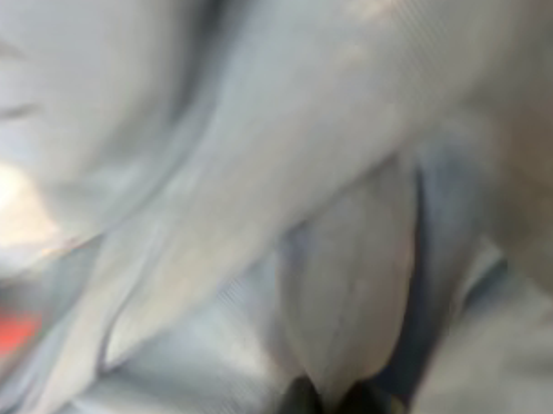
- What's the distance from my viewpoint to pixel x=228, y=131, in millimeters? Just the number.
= 148
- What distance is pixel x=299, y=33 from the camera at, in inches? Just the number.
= 5.3
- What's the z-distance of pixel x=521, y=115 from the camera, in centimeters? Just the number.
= 12.4
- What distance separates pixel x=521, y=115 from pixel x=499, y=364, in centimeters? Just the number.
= 6.1
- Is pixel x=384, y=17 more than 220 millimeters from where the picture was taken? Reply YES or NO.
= NO
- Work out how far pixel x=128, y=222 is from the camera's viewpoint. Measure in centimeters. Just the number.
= 16.9
